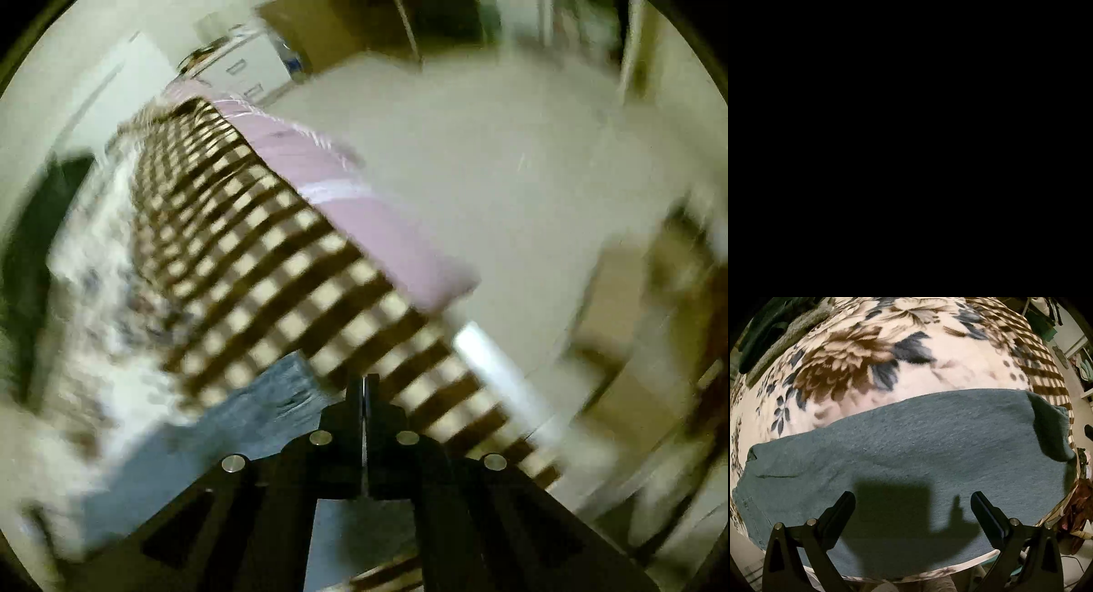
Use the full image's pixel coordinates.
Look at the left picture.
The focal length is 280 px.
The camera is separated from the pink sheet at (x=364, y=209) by 23.3cm.
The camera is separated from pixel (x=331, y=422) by 9.0cm.
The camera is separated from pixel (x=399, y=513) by 14.3cm.
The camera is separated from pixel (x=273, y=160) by 25.5cm.
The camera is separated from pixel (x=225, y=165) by 25.1cm.
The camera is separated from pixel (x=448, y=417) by 17.1cm.
